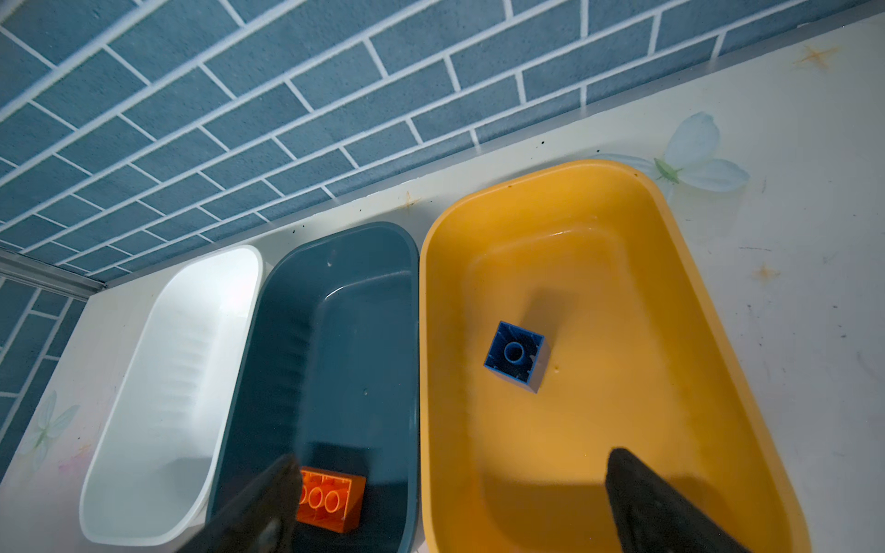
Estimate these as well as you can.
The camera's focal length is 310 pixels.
the yellow tub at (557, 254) left/right from fingers (centimeters) = 9.5 to the right
left or right from the jaws to the blue block at (517, 358) = right
the blue block at (517, 358) depth along approach from the jaw tips (centimeters) = 11.2
end effector to the yellow tub axial (centimeters) = 18.7
